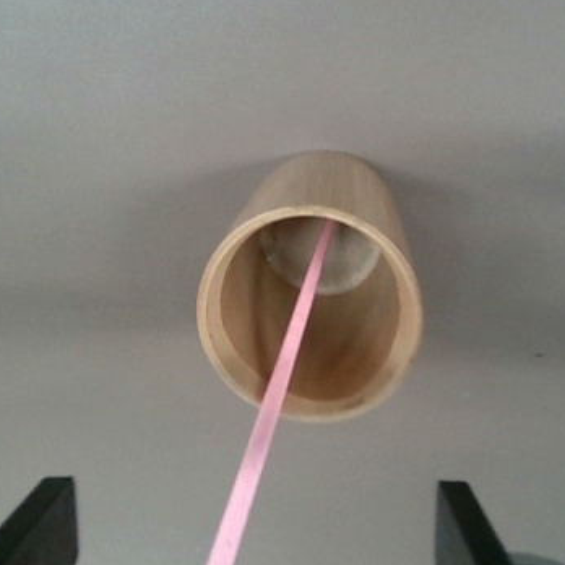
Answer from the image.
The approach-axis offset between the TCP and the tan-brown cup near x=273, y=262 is 18 centimeters.
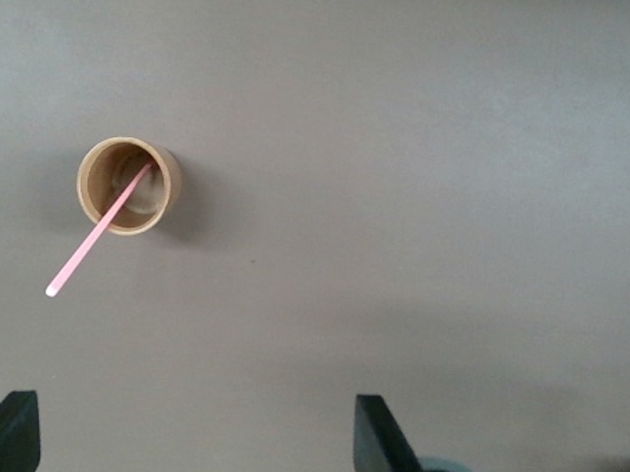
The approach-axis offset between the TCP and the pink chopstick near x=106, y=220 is 30 centimeters.
